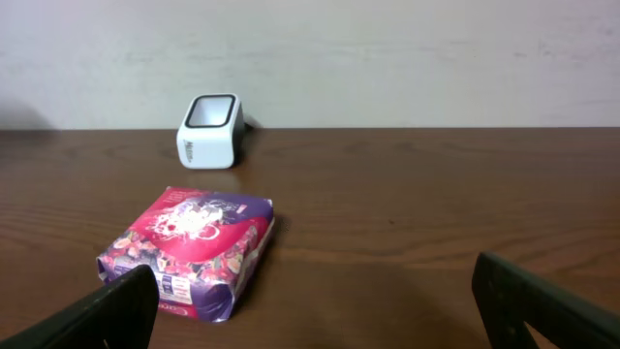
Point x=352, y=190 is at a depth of 0.420 meters.
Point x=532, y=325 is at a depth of 0.072 meters.
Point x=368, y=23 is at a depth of 0.499 meters.
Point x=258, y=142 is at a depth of 0.564 meters.
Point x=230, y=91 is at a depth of 0.583 meters.
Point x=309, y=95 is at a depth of 0.569 meters.
